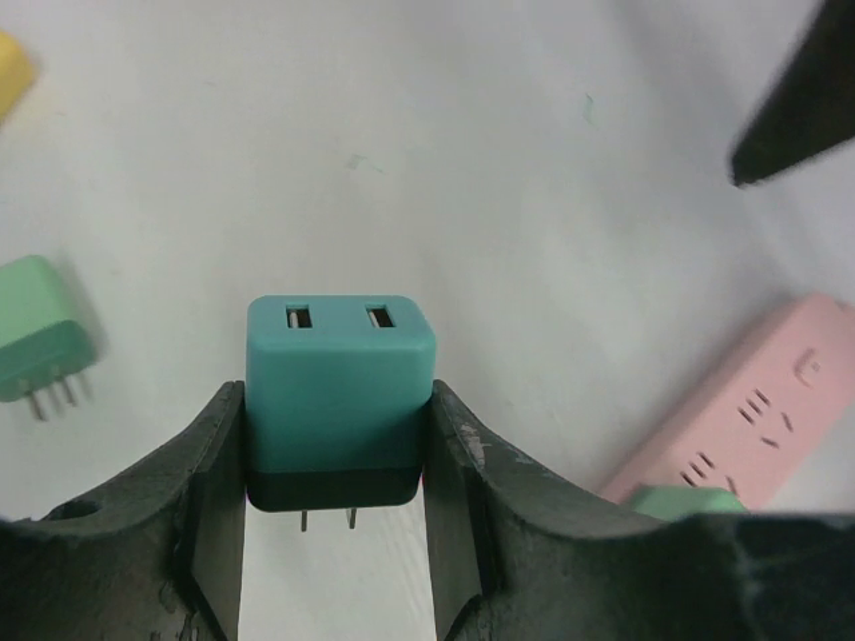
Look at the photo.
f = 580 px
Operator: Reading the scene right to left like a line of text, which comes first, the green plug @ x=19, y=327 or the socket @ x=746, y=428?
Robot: the socket
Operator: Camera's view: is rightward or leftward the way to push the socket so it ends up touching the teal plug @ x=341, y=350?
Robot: leftward
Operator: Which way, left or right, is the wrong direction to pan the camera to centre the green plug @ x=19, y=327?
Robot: right
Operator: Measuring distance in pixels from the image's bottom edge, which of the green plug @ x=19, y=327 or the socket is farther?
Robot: the green plug
